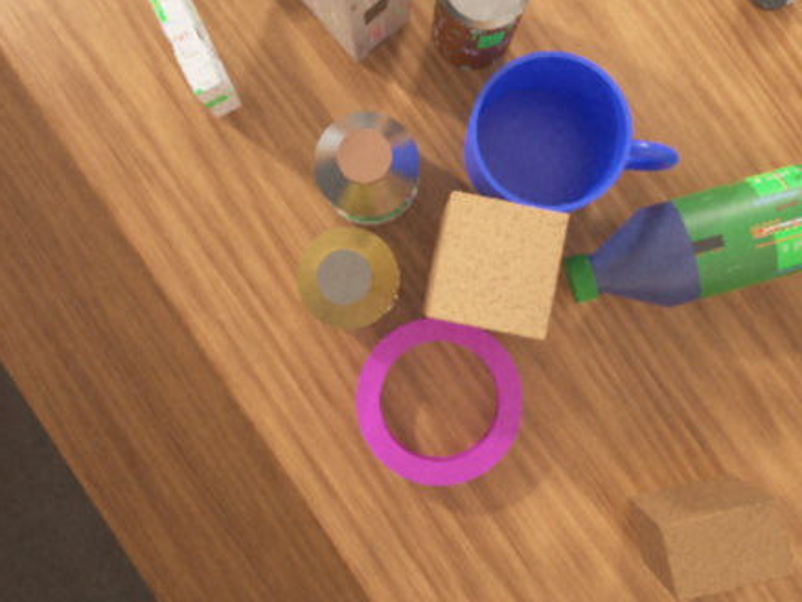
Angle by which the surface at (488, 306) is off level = 0 deg
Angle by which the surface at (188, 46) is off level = 0 deg
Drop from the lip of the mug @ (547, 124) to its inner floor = 105 millimeters
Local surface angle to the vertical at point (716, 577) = 90 deg
